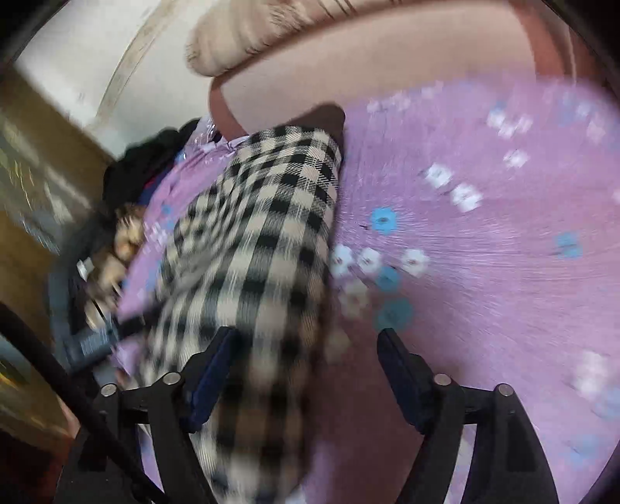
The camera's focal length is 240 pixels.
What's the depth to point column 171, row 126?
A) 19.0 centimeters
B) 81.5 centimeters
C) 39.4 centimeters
B)
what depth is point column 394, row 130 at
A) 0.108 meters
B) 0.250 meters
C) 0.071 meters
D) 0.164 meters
B)
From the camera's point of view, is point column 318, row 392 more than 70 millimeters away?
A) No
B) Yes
B)
